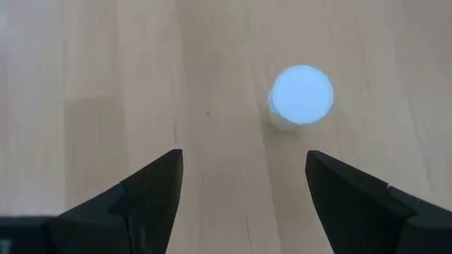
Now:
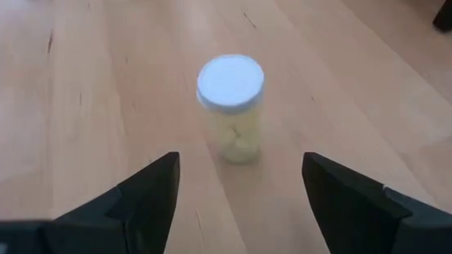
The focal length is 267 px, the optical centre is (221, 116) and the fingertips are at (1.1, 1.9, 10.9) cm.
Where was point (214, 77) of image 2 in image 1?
[286, 88]
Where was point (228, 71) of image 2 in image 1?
[300, 85]
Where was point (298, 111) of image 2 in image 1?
[348, 95]
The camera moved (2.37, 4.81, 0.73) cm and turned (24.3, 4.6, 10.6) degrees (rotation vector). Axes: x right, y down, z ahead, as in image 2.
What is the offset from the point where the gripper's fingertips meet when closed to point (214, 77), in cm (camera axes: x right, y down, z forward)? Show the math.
Same point in image 1: (286, 88)
Lens distortion: small
Without the rotation = (286, 88) rotated by (-24.3, -4.6, -10.6) degrees = (270, 193)
Disparity in y = 193 - 77 = 116 px
Pixels from centre = 193 - 116 = 77 px
Depth = (focal length * move down - pixels from centre * move ahead) / disparity = (267 * 4.81 - 77 * 0.73) / 116 = (1284.27 - 56.21) / 116 = 1228.06 / 116 = 10.6 cm
Right of the camera = (x - centre x) * depth / focal length = (214 - 221) * 10.6 / 267 = -0.3 cm
Down from the camera = (y - centre y) * depth / focal length = (77 - 116) * 10.6 / 267 = -1.5 cm
Offset = (right, down, depth) - fingertips = (-0.3, -1.5, 10.6) - (1.1, 1.9, 10.9) = (-1.4, -3.4, -0.3) cm
Would the fingertips close on that exact spot? no
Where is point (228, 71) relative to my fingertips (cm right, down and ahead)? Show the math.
Same point in image 1: (300, 85)
Lens distortion: small
Without the rotation = (300, 85) rotated by (-24.3, -4.6, -10.6) degrees = (283, 187)
Disparity in y = 187 - 71 = 116 px
Pixels from centre = 187 - 116 = 71 px
Depth = (focal length * move down - pixels from centre * move ahead) / disparity = (267 * 4.81 - 71 * 0.73) / 116 = (1284.27 - 51.83) / 116 = 1232.44 / 116 = 10.6 cm
Right of the camera = (x - centre x) * depth / focal length = (228 - 221) * 10.6 / 267 = 0.3 cm
Down from the camera = (y - centre y) * depth / focal length = (71 - 116) * 10.6 / 267 = -1.8 cm
Offset = (right, down, depth) - fingertips = (0.3, -1.8, 10.6) - (1.1, 1.9, 10.9) = (-0.8, -3.7, -0.3) cm
Would the fingertips close on that exact spot? no
